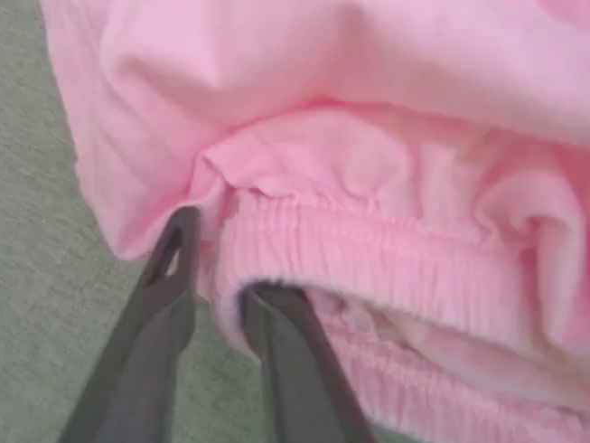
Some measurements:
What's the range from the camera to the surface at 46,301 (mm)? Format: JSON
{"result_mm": 125}
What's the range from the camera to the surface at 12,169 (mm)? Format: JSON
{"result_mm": 133}
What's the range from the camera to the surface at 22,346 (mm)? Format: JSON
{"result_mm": 122}
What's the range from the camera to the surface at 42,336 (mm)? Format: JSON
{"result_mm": 123}
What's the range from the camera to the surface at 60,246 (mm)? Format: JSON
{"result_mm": 128}
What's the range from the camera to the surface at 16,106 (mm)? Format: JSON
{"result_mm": 138}
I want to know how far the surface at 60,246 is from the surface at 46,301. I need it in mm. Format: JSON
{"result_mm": 17}
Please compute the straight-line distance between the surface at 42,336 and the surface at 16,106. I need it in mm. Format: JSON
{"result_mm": 79}
